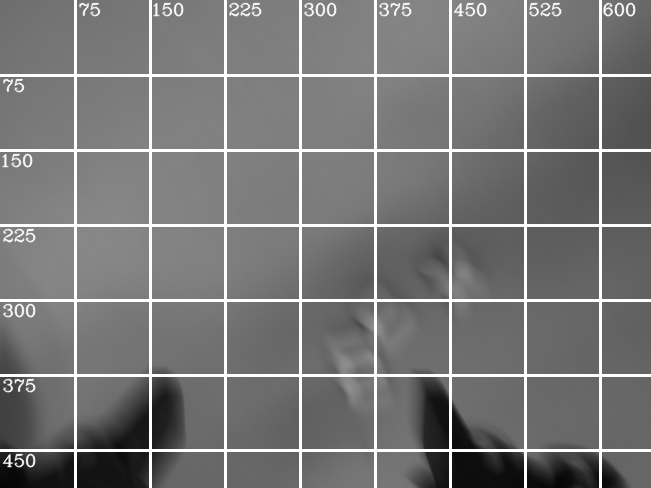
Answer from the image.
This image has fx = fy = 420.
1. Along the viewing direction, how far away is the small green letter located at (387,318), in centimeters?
About 23.2 cm from the camera.
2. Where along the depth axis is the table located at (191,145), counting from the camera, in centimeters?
Somewhere near 21.5 cm.
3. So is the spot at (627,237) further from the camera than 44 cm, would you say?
no
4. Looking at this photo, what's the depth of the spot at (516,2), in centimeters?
The depth is 20.4 cm.
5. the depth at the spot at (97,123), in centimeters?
21.2 cm or so.
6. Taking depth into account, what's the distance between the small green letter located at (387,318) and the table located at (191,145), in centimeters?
They're about 13.9 cm apart.
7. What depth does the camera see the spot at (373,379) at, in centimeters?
23.6 cm.
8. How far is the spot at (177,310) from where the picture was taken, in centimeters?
The spot at (177,310) sits about 23.1 cm away.
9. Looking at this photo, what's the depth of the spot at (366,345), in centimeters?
Approximately 22.9 cm.
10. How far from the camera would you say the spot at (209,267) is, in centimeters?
About 22.7 cm.
